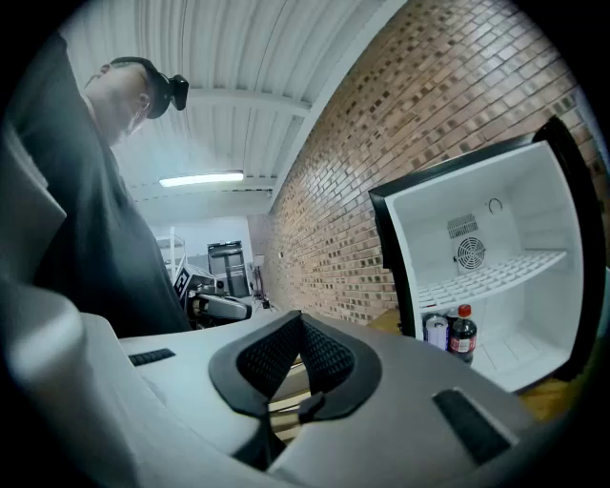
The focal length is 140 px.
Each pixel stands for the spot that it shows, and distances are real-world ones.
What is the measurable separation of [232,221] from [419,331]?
548.6 cm

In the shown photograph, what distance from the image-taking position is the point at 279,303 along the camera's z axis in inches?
135.40

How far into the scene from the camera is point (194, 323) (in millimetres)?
222

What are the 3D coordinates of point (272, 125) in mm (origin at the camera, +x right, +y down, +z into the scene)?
(-412, -1525, 1588)

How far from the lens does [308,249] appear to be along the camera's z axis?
1750 millimetres

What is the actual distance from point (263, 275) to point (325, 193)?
3946mm

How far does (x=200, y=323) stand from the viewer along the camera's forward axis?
22.3cm

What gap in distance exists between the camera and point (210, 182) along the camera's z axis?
226.7cm

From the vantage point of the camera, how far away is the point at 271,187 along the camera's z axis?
2.744 metres

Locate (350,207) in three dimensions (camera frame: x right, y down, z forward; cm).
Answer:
(36.0, -25.0, 105.3)

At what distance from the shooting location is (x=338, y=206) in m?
1.167

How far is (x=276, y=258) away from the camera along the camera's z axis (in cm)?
306.1

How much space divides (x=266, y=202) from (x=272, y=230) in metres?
0.625

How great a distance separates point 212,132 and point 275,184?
1342 millimetres

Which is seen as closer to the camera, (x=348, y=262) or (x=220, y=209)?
(x=348, y=262)

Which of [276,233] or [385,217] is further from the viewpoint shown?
[276,233]
